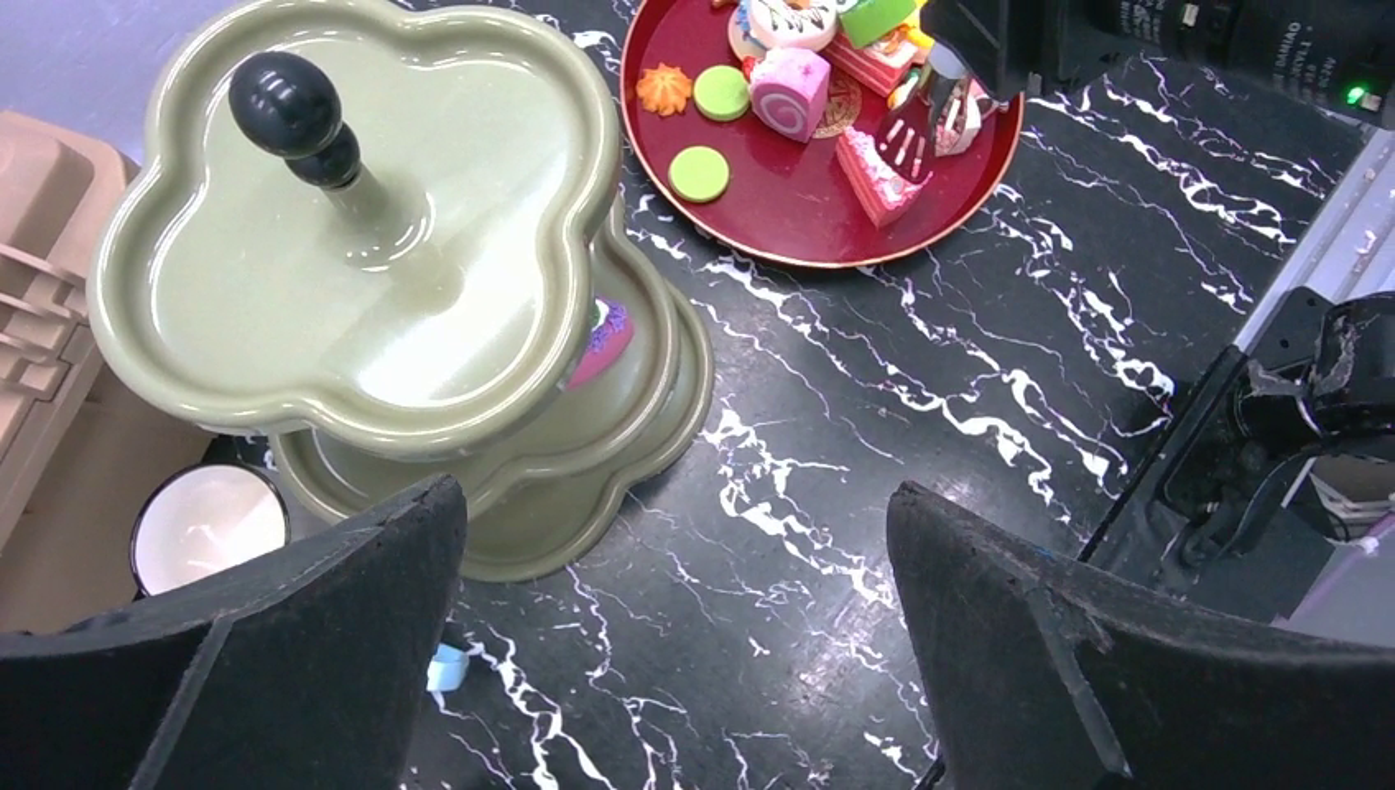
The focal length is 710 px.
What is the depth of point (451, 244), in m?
0.268
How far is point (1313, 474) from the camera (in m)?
0.492
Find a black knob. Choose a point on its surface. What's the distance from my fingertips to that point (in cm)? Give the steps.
Where the fingertips would meet: pixel (673, 486), depth ≈ 14.9 cm
Black knob: pixel (283, 97), depth ≈ 19.9 cm
Ahead = object depth - fingertip depth = 19.9 - 14.9 = 5.0 cm
Right of the fingertips ≈ -11.1 cm
Down from the fingertips ≈ -10.4 cm
Distance = √(ahead² + right² + down²) = √(5.0² + (-11.1)² + (-10.4)²) = 16.0 cm
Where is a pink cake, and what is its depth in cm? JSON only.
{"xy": [884, 190], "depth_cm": 50.0}
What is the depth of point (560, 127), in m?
0.279
